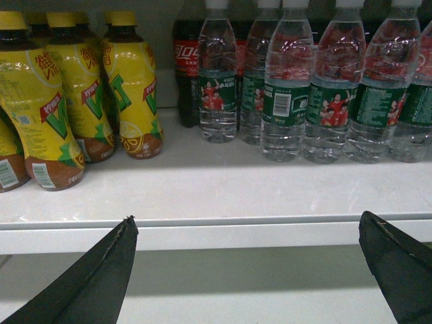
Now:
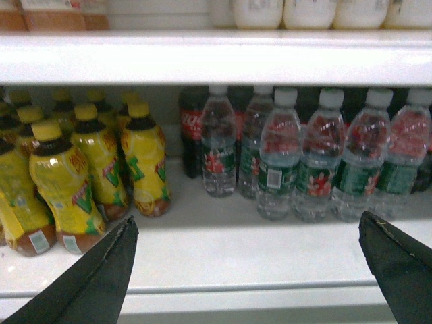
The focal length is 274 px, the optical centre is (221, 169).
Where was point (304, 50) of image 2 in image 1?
out of view
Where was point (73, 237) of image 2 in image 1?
[44, 165]
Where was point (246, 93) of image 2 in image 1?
[248, 20]
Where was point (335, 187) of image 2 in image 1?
[351, 119]
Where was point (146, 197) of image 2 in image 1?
[133, 131]
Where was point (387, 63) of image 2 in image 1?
out of view
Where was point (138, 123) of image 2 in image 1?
[122, 35]
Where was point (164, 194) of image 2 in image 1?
[155, 129]
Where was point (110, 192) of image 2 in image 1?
[91, 124]
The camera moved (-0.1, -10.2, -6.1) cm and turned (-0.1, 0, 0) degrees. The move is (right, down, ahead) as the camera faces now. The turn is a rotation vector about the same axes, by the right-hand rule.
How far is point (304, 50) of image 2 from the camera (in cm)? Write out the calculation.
In image 1: out of view, so can't triangulate
Depth by eye ≈ 21.0 cm
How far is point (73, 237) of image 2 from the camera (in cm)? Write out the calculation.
In image 1: (44, 165)
Lens distortion: small
Corrected for the turn = (44, 165) rotated by (0.1, 0, 0) degrees = (44, 165)
Shift in y = 165 − 237 = -72 px
Pixels from centre = 165 − 169 = -4 px
Depth = (focal length × move down − pixels from centre × move ahead) ÷ shift = (274 × (-10.2) − (-4) × (-6.1)) ÷ (-72) = (-2794.8 − 24.4) ÷ (-72) = -2819.2 ÷ (-72) = 39.2 cm
